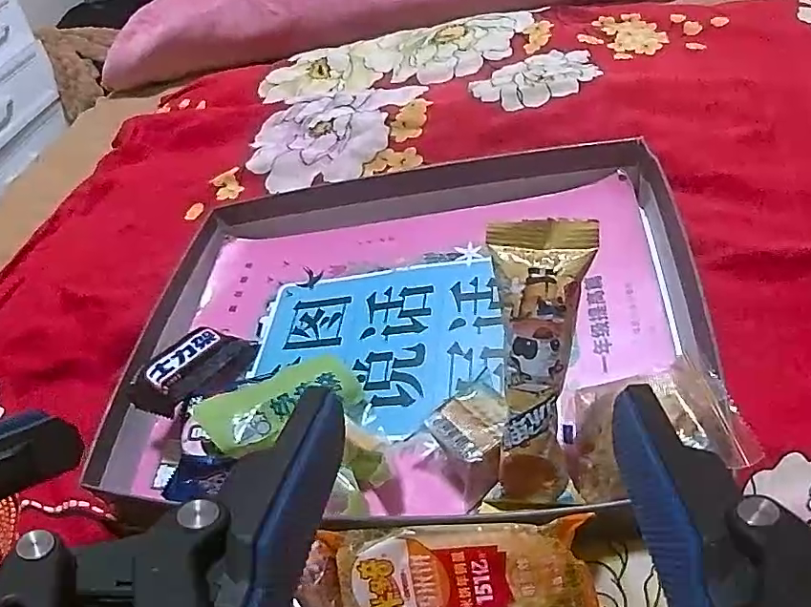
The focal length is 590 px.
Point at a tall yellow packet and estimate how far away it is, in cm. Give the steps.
Position in the image: (539, 261)
Edges: (542, 219), (542, 505)
Apparent size = 505 - 219 = 286 px
Actual size: about 10.5 cm
Depth = focal length * actual size / apparent size = 590 * 10.5 / 286 = 21.7 cm
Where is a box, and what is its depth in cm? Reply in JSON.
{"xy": [476, 183], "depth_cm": 37.5}
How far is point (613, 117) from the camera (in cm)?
40.6
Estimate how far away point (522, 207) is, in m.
0.365
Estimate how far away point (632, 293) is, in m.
0.294
